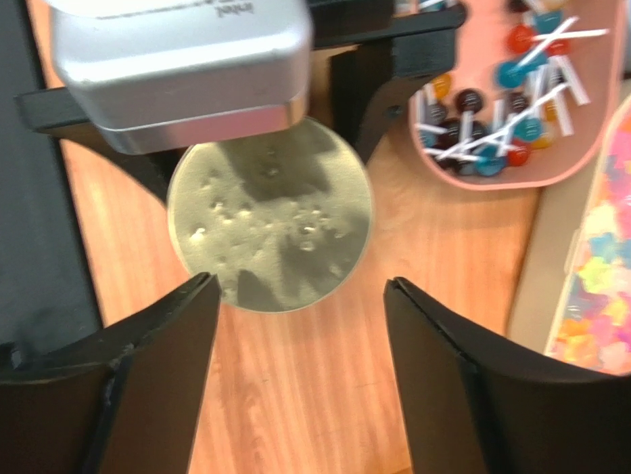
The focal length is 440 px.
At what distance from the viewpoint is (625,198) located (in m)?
0.260

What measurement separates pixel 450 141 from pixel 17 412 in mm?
223

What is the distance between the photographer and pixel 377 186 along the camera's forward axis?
0.249 meters

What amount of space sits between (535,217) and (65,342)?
28.6 cm

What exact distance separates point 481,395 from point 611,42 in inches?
8.14

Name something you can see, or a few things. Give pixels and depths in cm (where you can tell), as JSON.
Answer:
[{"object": "pink tray", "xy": [480, 55], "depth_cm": 23.4}, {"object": "dented round gold lid", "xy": [270, 227]}]

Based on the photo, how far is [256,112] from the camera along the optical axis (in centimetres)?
8.6

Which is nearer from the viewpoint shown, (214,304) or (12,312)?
(214,304)

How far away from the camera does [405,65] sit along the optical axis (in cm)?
13.4

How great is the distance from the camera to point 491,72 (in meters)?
0.237

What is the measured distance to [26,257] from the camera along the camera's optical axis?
226mm

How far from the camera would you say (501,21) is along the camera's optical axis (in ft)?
0.760

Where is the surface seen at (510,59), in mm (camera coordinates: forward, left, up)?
(236, -105, 95)

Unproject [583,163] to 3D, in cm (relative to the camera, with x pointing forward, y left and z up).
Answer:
(21.4, -13.0, 3.6)

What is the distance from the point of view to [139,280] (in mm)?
241

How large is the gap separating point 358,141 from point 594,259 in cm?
17.8

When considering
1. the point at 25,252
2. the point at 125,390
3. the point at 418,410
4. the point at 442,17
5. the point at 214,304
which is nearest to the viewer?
the point at 125,390

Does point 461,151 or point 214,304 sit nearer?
point 214,304
